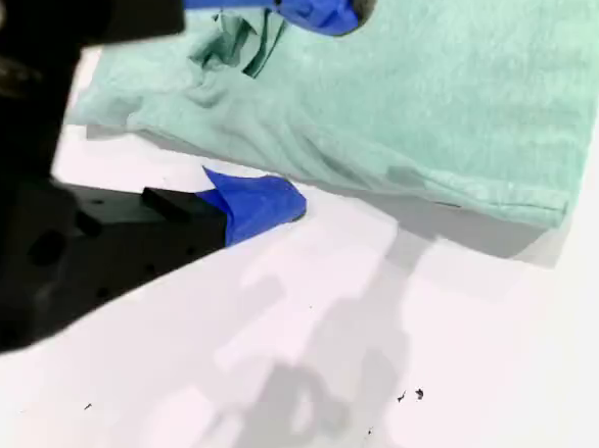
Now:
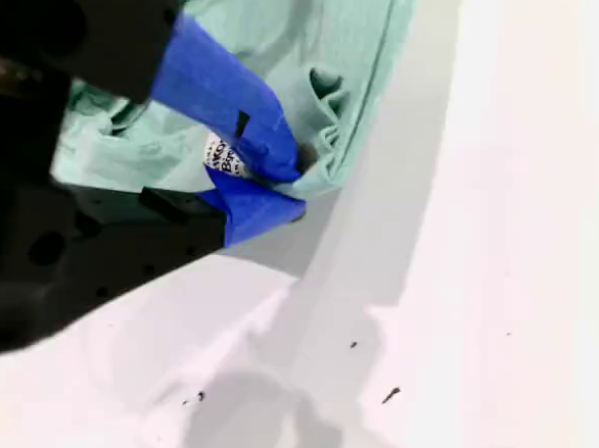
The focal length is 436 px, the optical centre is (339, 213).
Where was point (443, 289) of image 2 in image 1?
out of view
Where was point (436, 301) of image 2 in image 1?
out of view
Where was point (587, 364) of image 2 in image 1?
out of view
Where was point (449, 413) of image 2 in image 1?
out of view
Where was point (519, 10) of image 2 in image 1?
out of view
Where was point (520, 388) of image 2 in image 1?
out of view
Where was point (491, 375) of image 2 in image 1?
out of view
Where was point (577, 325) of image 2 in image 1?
out of view
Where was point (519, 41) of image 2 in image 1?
out of view
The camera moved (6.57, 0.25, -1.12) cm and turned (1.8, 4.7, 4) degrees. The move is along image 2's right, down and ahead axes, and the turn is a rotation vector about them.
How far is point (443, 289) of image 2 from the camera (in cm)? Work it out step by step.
In image 1: out of view, so can't triangulate
Depth by eye ~ 12.8 cm
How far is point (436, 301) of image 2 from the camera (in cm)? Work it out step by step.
In image 1: out of view, so can't triangulate
Depth by eye ~ 12.9 cm
